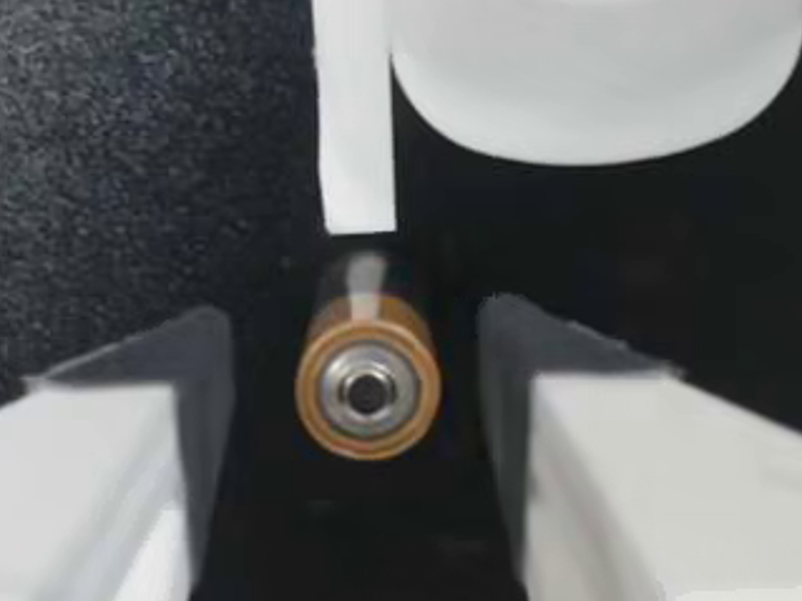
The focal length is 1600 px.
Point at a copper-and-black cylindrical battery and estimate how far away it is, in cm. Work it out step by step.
Location: (370, 370)
Edges: (302, 355), (433, 355)
Apparent size = 433 - 302 = 131 px
Physical size ≈ 1.3 cm
Depth = focal length × physical size / apparent size = 1600 × 1.3 / 131 = 15.9 cm
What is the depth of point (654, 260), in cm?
19.7
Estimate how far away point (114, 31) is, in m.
0.193
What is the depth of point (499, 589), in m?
0.205
